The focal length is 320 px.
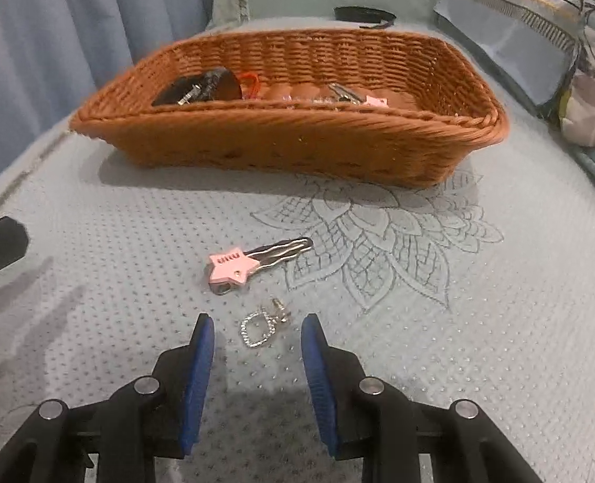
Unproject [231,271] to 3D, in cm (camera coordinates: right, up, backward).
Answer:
(-3.0, -1.4, -14.3)

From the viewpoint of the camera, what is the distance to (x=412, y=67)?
25.9cm

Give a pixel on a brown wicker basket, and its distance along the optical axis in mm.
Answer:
[287,138], 172 mm

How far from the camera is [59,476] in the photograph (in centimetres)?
4.0

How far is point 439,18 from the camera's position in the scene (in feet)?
2.394

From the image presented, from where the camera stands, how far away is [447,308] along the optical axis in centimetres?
13.8

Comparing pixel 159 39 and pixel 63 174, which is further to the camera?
pixel 159 39

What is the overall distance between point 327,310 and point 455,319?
0.061 meters

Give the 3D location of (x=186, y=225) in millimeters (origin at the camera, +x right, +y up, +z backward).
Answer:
(-65, 10, -183)

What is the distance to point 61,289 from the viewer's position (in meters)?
0.154

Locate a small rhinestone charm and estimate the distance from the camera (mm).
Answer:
(261, 326), 136 mm

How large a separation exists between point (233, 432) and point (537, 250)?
7.68 inches

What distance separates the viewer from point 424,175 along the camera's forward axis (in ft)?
0.594

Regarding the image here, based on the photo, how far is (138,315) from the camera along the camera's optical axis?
5.60 inches

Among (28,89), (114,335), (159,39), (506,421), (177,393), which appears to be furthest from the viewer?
(159,39)

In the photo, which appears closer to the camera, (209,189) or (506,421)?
(506,421)

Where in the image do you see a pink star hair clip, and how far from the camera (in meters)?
(240, 266), 0.145 meters

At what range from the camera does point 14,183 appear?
26.0 cm

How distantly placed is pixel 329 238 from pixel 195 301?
75mm

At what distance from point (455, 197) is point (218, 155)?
0.518 ft
